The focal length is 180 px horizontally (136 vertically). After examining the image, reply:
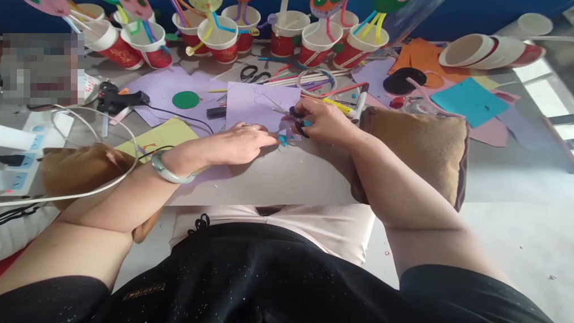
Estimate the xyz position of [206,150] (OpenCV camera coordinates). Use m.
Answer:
(-0.099, -0.018, 0.204)

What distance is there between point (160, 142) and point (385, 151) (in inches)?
14.69

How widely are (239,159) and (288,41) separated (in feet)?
1.11

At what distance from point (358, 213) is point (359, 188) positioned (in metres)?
0.23

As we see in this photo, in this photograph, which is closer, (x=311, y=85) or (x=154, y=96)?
(x=154, y=96)

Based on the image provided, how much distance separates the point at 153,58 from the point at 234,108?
20.4 cm

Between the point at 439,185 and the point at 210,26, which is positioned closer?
the point at 210,26

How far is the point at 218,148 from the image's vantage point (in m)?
0.21

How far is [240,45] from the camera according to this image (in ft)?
1.11

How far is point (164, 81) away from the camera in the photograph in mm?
311

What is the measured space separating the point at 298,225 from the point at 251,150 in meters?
0.32

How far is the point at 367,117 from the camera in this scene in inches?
15.10

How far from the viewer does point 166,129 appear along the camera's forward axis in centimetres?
28.9

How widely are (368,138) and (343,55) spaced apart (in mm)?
275

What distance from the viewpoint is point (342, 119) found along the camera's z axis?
0.965 feet

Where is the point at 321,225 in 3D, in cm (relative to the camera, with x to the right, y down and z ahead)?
(7.6, 20.4, 48.9)

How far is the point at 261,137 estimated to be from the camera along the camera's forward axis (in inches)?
10.05

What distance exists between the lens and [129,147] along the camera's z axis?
0.27 m

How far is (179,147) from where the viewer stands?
0.20 meters

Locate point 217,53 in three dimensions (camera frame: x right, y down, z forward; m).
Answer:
(-0.136, -0.288, 0.311)

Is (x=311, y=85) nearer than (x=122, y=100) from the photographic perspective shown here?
No
